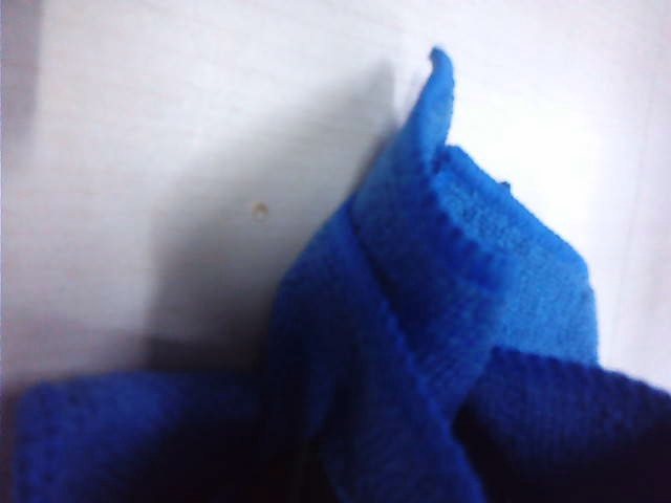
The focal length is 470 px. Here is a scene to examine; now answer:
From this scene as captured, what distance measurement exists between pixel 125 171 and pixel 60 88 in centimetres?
1.3

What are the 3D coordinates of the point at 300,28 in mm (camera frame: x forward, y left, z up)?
(84, 8, 39)

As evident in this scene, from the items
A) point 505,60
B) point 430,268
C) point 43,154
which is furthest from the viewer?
point 505,60

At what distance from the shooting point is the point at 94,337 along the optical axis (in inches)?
2.71

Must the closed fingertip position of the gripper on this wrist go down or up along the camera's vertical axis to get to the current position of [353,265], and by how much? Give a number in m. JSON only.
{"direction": "up", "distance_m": 0.036}

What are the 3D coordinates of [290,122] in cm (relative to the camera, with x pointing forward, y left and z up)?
(8.6, 1.0, 2.4)

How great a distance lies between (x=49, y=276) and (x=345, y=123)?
58 millimetres

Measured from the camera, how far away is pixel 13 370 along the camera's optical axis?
2.47 inches

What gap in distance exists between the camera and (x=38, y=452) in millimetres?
61

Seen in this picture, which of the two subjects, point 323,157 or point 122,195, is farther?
point 323,157

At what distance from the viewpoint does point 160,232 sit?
7.2 cm

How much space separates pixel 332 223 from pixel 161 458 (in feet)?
0.16

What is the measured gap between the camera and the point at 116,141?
0.07 m

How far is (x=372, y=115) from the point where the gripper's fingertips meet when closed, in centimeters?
6.8

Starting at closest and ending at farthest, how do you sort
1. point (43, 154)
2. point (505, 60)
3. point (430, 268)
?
point (43, 154) → point (430, 268) → point (505, 60)

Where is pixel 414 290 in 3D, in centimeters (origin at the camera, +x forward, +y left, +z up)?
(8.4, -1.2, -0.7)

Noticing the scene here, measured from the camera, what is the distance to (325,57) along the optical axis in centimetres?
8.9

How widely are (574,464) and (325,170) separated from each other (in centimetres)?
7.3

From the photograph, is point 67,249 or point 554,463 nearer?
point 67,249

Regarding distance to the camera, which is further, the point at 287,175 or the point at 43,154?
the point at 287,175

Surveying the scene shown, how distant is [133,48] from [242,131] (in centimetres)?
2.0

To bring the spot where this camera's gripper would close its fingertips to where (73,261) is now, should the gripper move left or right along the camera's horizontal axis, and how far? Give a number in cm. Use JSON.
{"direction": "left", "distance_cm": 2.8}

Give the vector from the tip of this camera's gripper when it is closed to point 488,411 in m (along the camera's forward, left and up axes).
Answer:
(0.002, -0.038, 0.006)

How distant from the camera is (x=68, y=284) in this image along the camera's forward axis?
65 mm

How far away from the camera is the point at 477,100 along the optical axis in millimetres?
122

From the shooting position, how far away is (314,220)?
0.09 metres
